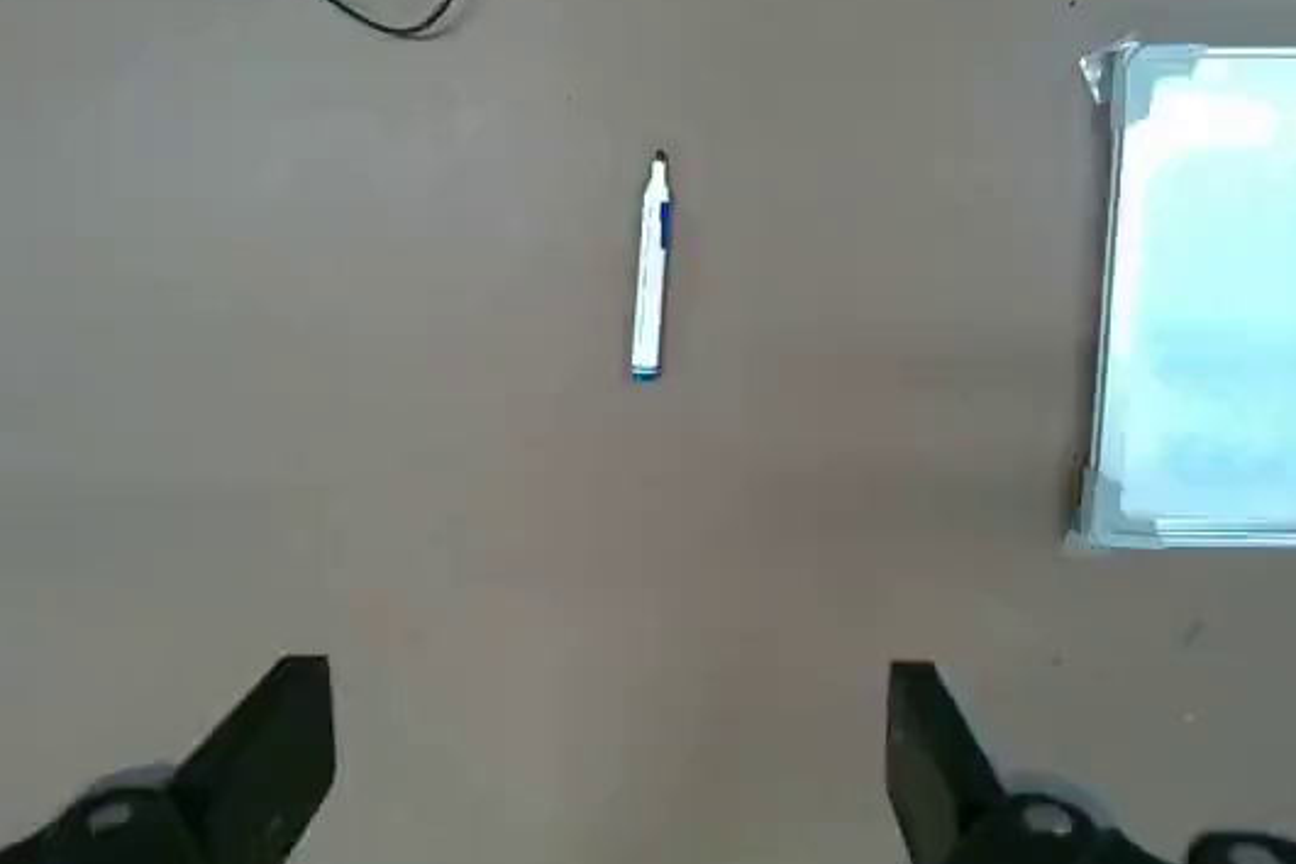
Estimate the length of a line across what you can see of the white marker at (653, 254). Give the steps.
Real size ≈ 13.7 cm
Edges: (644, 382), (661, 153)
Size in pixels = √((661 − 644)² + (382 − 153)²) = 230 px
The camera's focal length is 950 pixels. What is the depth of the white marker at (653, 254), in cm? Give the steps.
Depth = focal length × real size / size in pixels = 950 × 13.7 / 230 = 56.6 cm
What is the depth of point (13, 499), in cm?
60.8
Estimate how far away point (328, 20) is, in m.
0.562
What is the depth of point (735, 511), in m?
0.591
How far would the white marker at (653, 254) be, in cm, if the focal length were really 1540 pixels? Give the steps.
Depth = focal length × real size / size in pixels = 1540 × 13.7 / 230 = 91.7 cm
